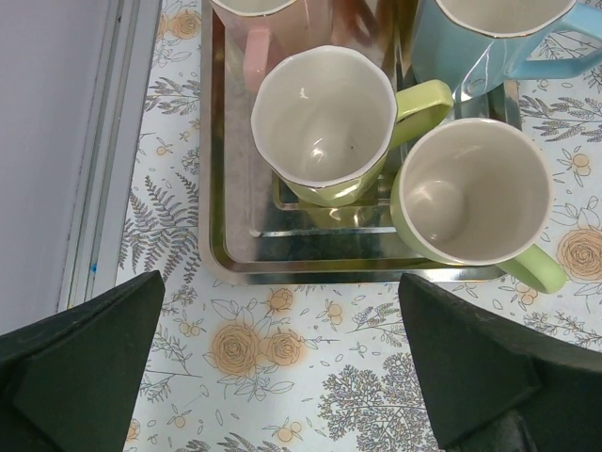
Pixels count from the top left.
Quick check: how far is the surface at 214,22 from the surface at 61,327?
0.350m
Based on this photo, what's the distance between the surface at 117,97 and the surface at 393,119?
0.307m
What's the camera depth reading for the surface at 171,422?
0.332m
Less than 0.6m between the lens and the surface at 328,164? Write 1 for yes and 0 for no.
1
What is the depth value of the surface at 61,327?
0.089m
How far is the surface at 171,422 to the surface at 328,164?
0.253m
Say whether the surface at 214,22 sits closer to the lens than the surface at 90,56 does. Write 1 for yes and 0 for no.
1
